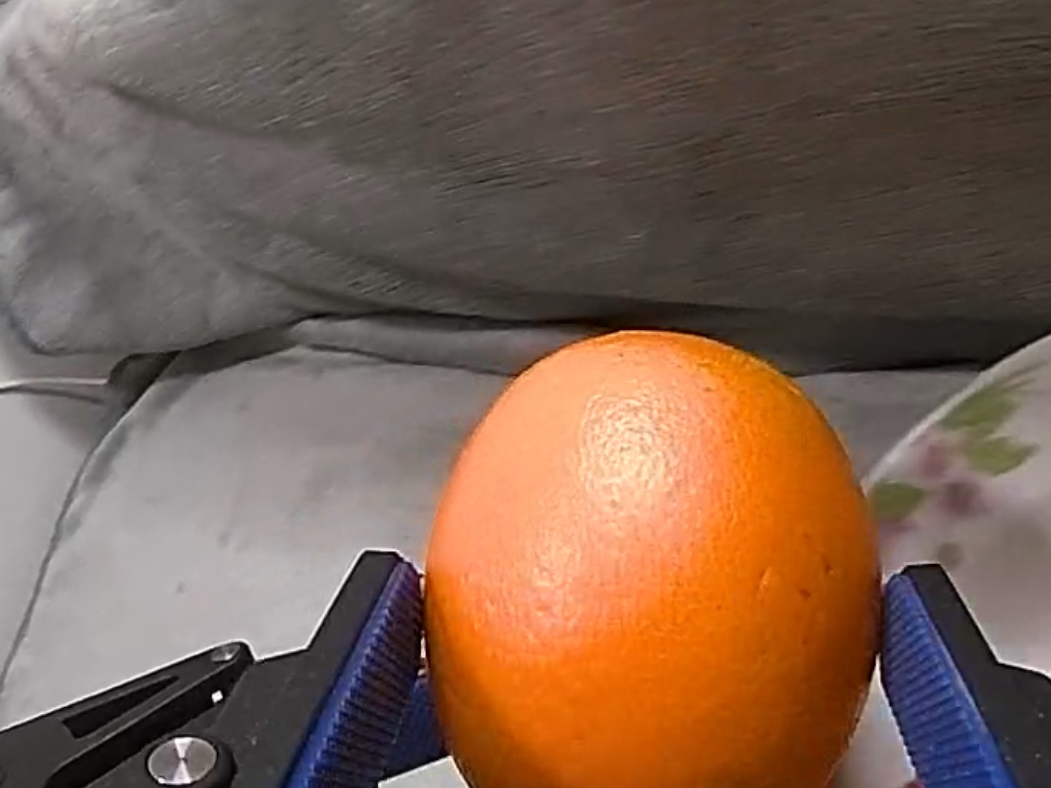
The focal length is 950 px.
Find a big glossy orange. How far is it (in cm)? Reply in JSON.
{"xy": [650, 598], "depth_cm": 10.3}
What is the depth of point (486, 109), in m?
0.184
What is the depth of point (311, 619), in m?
0.304
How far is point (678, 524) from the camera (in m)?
0.106
